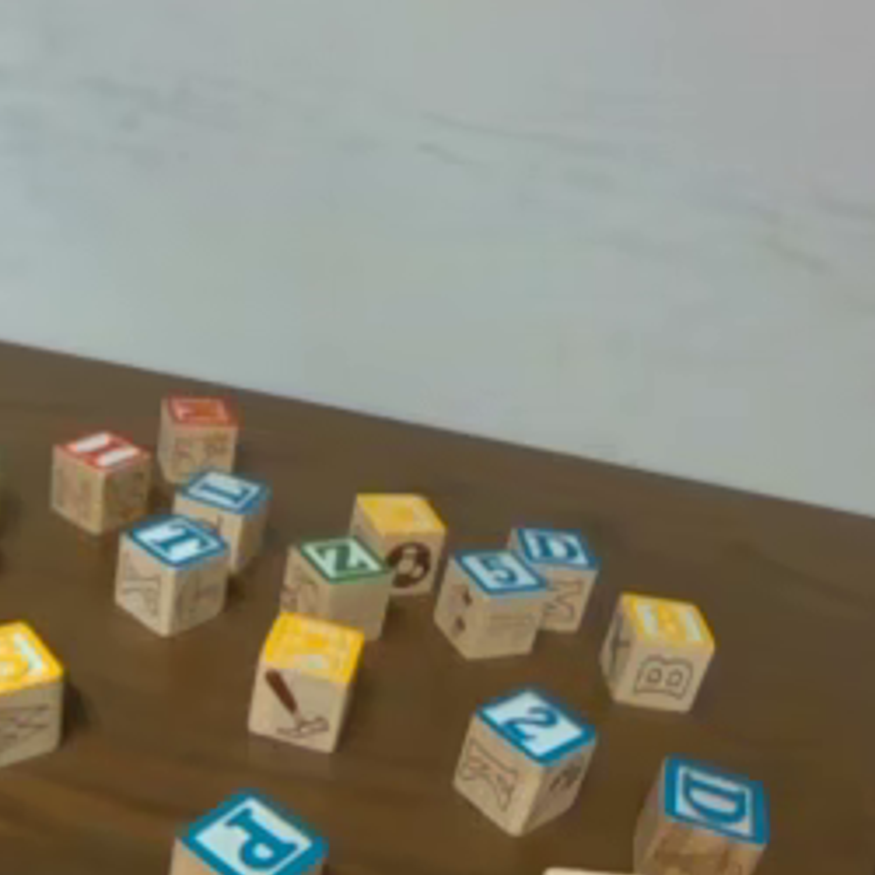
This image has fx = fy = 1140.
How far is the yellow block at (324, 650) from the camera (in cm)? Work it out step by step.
Physical span ≈ 3.0 cm
Edge pixels: (270, 637), (359, 659)
Span in the image = sqrt((359 - 270)^2 + (659 - 637)^2) = 92 px
Depth = focal length * physical span / span in the image = 1140 * 3.0 / 92 = 37.2 cm
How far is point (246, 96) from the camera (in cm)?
55.6
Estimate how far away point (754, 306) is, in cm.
57.4
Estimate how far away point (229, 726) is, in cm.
38.5
